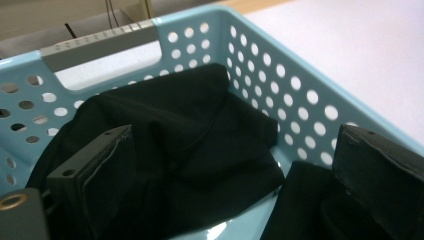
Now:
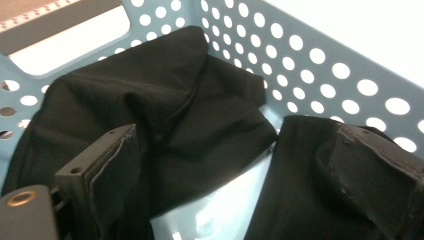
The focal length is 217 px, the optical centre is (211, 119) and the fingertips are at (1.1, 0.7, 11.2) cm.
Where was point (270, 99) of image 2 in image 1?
[281, 142]
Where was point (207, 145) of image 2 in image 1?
[217, 179]
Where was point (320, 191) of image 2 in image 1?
out of view
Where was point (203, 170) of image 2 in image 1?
[211, 203]
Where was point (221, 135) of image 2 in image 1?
[231, 171]
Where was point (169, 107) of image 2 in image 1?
[186, 137]
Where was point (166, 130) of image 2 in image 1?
[181, 159]
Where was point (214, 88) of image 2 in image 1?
[229, 124]
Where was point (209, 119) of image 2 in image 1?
[222, 154]
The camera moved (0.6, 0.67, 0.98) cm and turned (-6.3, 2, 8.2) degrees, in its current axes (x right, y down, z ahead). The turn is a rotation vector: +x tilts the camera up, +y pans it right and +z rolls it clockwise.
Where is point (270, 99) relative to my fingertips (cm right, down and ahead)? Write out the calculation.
Match in image 1: (281, 142)
Lens distortion: small
Without the rotation = (281, 142) rotated by (6.3, -2, -8.2) degrees = (273, 108)
Parallax in y = 108 - 99 = 9 px, too small to triangulate
Estimated depth ~ 17.4 cm
Right of the camera = (x - centre x) * depth / focal length = (270 - 211) * 17.4 / 217 = 4.7 cm
Down from the camera = (y - centre y) * depth / focal length = (99 - 119) * 17.4 / 217 = -1.6 cm
From the fingertips = (right, down, depth) - fingertips = (4.7, -1.6, 17.4) - (1.1, 0.7, 11.2) = (3.6, -2.3, 6.2) cm
Would the fingertips close on that exact spot? no
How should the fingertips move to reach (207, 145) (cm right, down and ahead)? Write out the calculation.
Match in image 1: (217, 179)
Lens distortion: small
Without the rotation = (217, 179) rotated by (6.3, -2, -8.2) degrees = (216, 153)
Parallax in x = 216 - 207 = 9 px, too small to triangulate
Estimated depth ~ 14.7 cm
Right of the camera = (x - centre x) * depth / focal length = (207 - 211) * 14.7 / 217 = -0.3 cm
Down from the camera = (y - centre y) * depth / focal length = (145 - 119) * 14.7 / 217 = 1.8 cm
From the fingertips = (right, down, depth) - fingertips = (-0.3, 1.8, 14.7) - (1.1, 0.7, 11.2) = (-1.4, 1.1, 3.5) cm
Would the fingertips close on that exact spot? no
